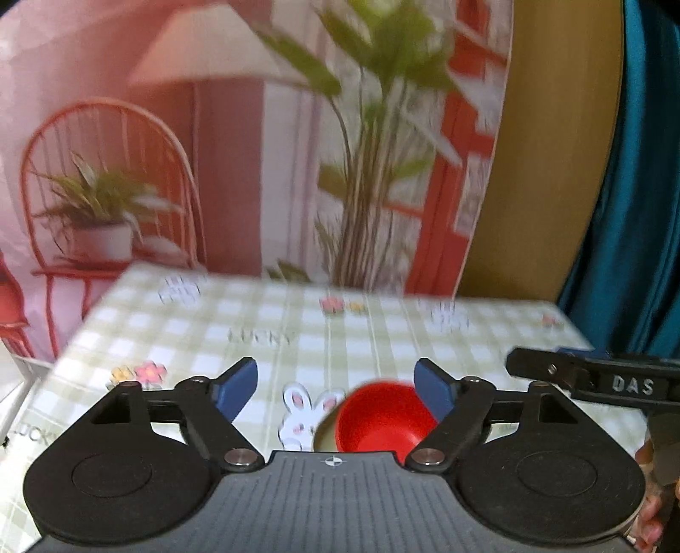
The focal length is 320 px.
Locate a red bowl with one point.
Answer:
(382,419)

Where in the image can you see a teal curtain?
[637, 191]

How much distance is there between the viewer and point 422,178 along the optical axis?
0.490 m

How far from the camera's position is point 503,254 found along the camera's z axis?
0.567 meters

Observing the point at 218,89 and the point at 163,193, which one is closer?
the point at 218,89

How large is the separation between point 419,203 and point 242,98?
33.0 cm

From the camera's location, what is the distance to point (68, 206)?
42.9 cm

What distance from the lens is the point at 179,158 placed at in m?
0.435

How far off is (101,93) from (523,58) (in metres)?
0.697

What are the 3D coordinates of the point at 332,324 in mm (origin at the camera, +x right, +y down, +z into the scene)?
(-6, 58, 474)

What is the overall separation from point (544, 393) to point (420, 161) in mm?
461

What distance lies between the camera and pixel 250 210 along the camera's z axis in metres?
0.514

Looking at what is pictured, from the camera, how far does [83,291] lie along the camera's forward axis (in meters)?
0.543

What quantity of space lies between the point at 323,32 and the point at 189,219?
1.245 feet

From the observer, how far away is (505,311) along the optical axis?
0.565 m

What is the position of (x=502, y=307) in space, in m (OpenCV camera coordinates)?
(0.330, 0.045, 0.576)

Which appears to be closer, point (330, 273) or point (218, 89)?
point (218, 89)

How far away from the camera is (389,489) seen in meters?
0.050

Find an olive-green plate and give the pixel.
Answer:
(324,438)

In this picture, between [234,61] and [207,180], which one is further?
[207,180]
